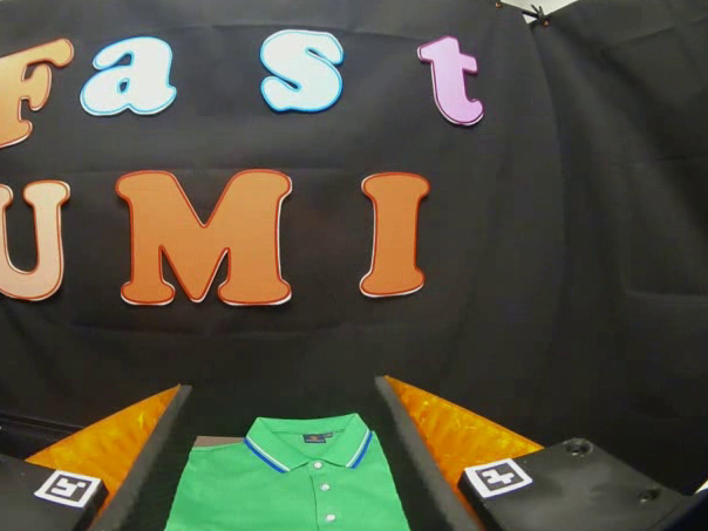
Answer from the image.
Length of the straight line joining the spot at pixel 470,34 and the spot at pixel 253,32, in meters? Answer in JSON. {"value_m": 0.58}
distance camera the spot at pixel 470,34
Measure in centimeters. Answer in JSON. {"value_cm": 81}
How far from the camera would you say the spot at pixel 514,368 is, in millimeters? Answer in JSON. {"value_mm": 957}
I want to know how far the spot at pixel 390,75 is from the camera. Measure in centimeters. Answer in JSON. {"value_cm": 76}
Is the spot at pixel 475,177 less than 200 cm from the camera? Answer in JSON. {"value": true}
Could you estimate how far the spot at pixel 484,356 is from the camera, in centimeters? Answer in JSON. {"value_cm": 92}
